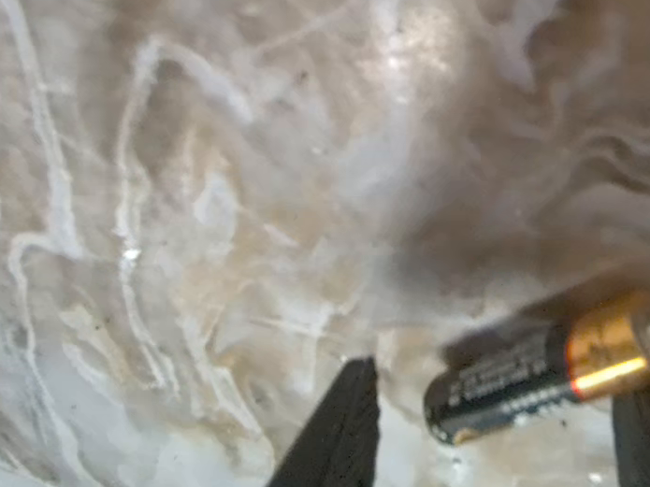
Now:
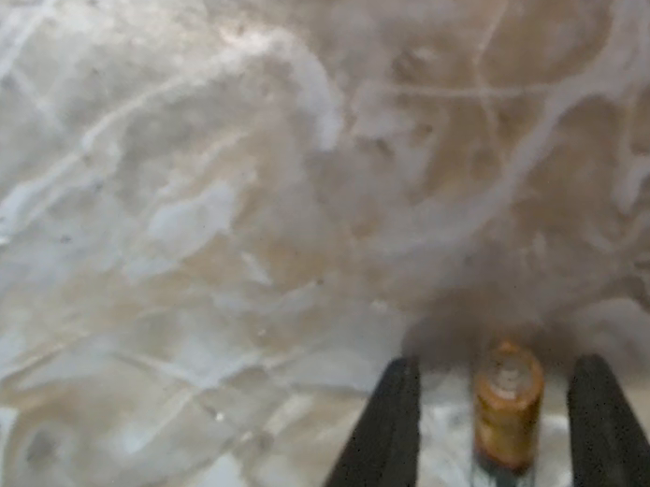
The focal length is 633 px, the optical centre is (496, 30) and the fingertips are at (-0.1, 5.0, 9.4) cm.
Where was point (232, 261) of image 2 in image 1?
[261, 233]
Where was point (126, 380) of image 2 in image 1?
[268, 338]
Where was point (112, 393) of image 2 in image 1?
[267, 349]
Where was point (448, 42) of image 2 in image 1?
out of view
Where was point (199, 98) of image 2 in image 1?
[152, 112]
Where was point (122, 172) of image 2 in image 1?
[155, 184]
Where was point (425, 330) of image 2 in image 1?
[435, 260]
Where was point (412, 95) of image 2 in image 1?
[272, 50]
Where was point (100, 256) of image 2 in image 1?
[189, 249]
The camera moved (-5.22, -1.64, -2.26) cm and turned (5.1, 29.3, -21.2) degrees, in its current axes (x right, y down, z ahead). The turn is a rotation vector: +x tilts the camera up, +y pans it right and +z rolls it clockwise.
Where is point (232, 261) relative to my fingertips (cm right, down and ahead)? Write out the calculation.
Same point in image 1: (261, 233)
Lens distortion: small
With the camera's turn undone = (261, 233) rotated by (-5.1, -29.3, 21.2) degrees = (-388, 181)
Shift in x = -388 - 232 = -620 px
Pixels from centre = -388 - 496 = -884 px
Depth = (focal length · move right - pixels from centre · move ahead) / shift = (633 · (-5.22) - (-884) · (-2.26)) / (-620) = (-3304.26 - 1997.84) / (-620) = -5302.1 / (-620) = 8.6 cm
Right of the camera ≈ -3.6 cm
Down from the camera ≈ 2.9 cm
Offset = (right, down, depth) - fingertips = (-3.6, 2.9, 8.6) - (-0.1, 5.0, 9.4) = (-3.5, -2.1, -0.8) cm
If I closed now, would that point be between the fingertips? no
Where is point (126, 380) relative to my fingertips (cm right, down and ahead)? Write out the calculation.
Same point in image 1: (268, 338)
Lens distortion: small
With the camera's turn undone = (268, 338) rotated by (-5.1, -29.3, 21.2) degrees = (-467, 349)
Shift in x = -467 - 126 = -593 px
Pixels from centre = -467 - 496 = -963 px
Depth = (focal length · move right - pixels from centre · move ahead) / shift = (633 · (-5.22) - (-963) · (-2.26)) / (-593) = (-3304.26 - 2176.38) / (-593) = -5480.64 / (-593) = 9.2 cm
Right of the camera ≈ -5.4 cm
Down from the camera ≈ 4.8 cm
Offset = (right, down, depth) - fingertips = (-5.4, 4.8, 9.2) - (-0.1, 5.0, 9.4) = (-5.3, -0.2, -0.2) cm
If I closed now, would that point be between the fingertips? no
